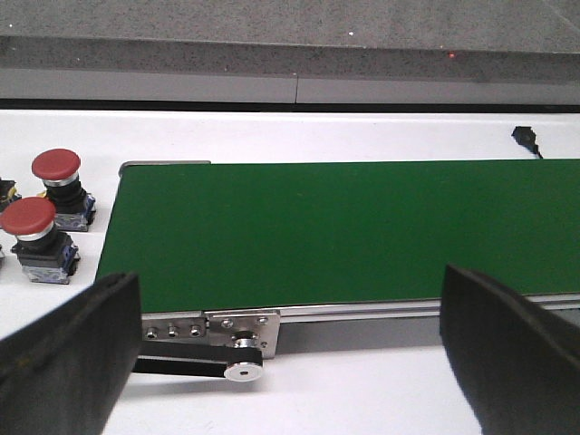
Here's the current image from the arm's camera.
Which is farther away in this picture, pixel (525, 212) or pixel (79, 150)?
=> pixel (79, 150)
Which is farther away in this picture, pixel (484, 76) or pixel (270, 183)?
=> pixel (484, 76)
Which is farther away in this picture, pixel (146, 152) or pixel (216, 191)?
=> pixel (146, 152)
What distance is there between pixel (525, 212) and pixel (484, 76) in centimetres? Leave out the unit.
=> 25.2
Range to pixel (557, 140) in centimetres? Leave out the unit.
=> 58.3
